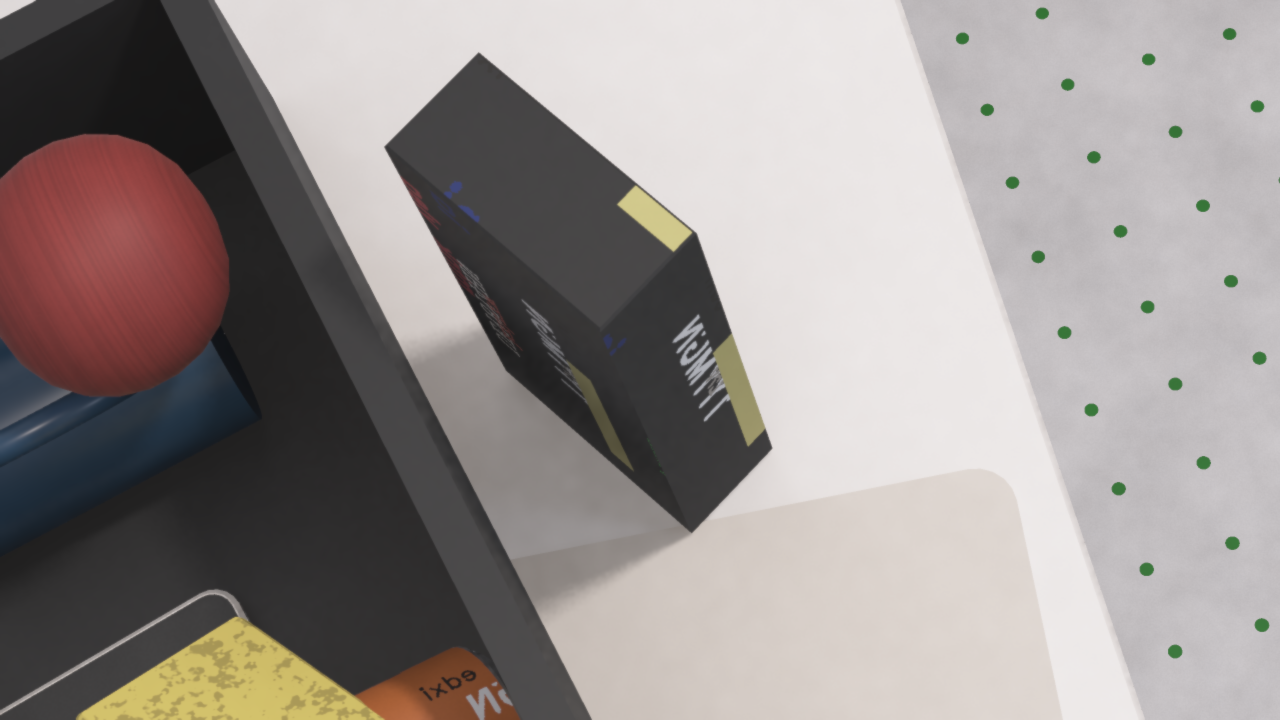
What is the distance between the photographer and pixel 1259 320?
176.4 cm

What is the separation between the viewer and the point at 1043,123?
1824mm

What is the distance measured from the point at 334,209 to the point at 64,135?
0.097 meters

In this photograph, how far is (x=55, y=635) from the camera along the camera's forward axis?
1.050m

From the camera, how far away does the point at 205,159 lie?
3.602ft

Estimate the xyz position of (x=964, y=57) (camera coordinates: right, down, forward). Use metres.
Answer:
(0.182, -0.170, 1.846)

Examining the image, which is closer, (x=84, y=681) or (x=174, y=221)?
(x=174, y=221)

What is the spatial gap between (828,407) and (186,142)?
9.07 inches

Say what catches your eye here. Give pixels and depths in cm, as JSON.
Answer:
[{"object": "box", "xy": [585, 289], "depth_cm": 87.4}]

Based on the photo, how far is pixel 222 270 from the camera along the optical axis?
3.140 ft

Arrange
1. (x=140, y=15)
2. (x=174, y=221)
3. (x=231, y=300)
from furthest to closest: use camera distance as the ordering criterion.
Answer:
(x=231, y=300), (x=140, y=15), (x=174, y=221)

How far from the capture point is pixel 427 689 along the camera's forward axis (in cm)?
94.6

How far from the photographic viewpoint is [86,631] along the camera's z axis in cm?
104.9

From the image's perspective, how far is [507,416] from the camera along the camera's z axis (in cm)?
105.7

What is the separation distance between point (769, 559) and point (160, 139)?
0.243m

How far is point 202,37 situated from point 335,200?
0.399 feet

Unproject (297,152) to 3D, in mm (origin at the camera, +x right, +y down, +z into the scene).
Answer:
(-111, -67, 1066)

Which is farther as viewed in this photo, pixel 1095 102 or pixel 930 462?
pixel 1095 102
